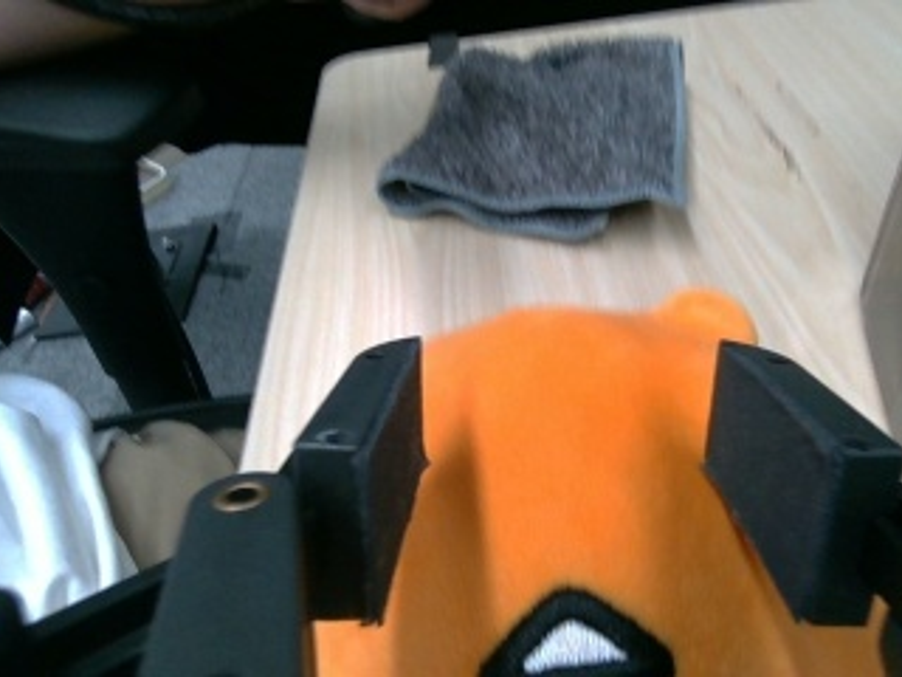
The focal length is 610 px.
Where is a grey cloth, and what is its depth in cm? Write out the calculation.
Position in the image: (551, 142)
Opposite edges: (405, 149), (683, 134)
Size in pixels = √((683 - 405)² + (149 - 134)²) = 278 px
Actual size ≈ 14.0 cm
Distance from the camera = focal length · actual size / size in pixels = 610 · 14.0 / 278 = 30.7 cm
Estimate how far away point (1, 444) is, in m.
0.287
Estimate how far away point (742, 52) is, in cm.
39.9
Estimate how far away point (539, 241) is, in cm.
29.6
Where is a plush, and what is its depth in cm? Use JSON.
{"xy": [579, 571], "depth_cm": 7.7}
